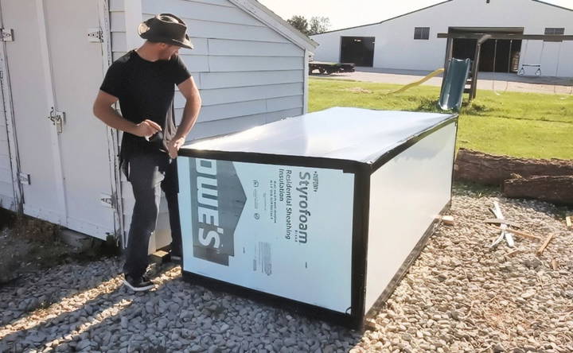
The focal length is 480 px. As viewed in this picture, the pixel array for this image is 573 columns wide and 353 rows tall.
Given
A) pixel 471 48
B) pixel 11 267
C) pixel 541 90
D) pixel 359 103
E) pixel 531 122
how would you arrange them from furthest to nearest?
pixel 471 48, pixel 541 90, pixel 359 103, pixel 531 122, pixel 11 267

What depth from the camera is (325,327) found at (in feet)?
10.1

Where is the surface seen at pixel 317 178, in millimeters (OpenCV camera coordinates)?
(183, 12, 2816)

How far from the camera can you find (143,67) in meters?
3.17

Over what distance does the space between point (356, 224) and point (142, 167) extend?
4.91 feet

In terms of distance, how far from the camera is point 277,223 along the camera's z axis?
3057 millimetres

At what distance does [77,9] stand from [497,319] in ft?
13.0

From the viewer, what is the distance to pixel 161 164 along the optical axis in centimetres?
339

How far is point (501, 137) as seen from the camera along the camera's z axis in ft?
32.6

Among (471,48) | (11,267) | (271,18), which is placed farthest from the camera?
(471,48)

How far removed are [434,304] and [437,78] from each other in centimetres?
2542

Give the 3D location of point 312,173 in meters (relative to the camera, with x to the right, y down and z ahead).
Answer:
(0.15, -0.02, 2.83)

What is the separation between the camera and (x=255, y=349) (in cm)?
289

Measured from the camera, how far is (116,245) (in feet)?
13.9

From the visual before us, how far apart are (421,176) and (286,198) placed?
4.71ft

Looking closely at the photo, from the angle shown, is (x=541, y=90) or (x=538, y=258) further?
(x=541, y=90)

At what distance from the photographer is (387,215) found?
314cm

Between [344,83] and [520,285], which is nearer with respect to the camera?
[520,285]

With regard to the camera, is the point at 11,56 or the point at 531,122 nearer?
the point at 11,56

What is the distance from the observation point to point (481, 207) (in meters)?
5.68

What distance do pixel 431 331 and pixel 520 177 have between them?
147 inches

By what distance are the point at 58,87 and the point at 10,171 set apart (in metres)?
1.41

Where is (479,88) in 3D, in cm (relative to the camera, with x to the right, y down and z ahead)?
(782, -356, 1966)
